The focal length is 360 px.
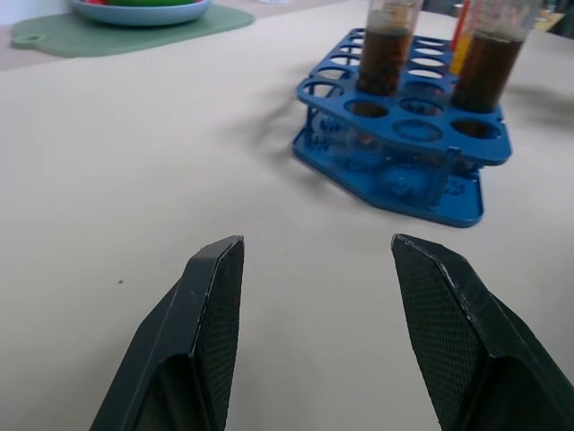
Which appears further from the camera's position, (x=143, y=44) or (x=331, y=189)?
(x=143, y=44)

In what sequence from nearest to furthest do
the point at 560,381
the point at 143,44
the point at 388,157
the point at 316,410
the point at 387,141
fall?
1. the point at 560,381
2. the point at 316,410
3. the point at 387,141
4. the point at 388,157
5. the point at 143,44

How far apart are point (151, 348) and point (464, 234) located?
18.9cm

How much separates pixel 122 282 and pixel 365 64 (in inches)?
7.36

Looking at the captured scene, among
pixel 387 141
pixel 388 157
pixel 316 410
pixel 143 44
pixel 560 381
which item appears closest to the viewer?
pixel 560 381

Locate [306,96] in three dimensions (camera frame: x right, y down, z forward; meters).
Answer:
(0.012, -0.076, 0.225)

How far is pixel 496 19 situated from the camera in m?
0.19

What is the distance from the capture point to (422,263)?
83 mm

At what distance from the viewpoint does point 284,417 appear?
0.11 m

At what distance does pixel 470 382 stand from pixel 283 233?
0.14 m

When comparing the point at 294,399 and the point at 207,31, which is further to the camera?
the point at 207,31

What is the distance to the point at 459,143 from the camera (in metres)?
0.19

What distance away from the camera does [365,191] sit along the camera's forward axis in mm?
215

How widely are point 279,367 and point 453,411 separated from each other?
0.07 metres

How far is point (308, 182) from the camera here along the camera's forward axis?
0.755 feet

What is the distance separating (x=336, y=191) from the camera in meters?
0.23

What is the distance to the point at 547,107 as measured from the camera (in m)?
0.35

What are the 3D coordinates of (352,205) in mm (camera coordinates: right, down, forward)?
(40, -7, 216)

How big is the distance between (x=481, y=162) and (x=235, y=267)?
147mm

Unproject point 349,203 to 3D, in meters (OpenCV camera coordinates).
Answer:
(0.038, -0.008, 0.217)

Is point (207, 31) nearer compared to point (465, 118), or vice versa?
point (465, 118)

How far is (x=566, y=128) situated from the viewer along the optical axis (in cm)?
31.7

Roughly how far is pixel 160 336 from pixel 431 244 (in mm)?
66
